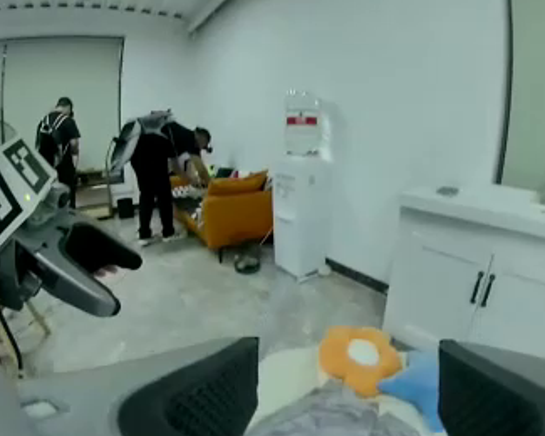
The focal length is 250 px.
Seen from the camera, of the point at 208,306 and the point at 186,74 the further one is the point at 186,74.
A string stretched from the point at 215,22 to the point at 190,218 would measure 2.47 metres.
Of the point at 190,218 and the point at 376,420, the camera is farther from the point at 190,218.
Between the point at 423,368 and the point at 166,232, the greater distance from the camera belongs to the point at 166,232.
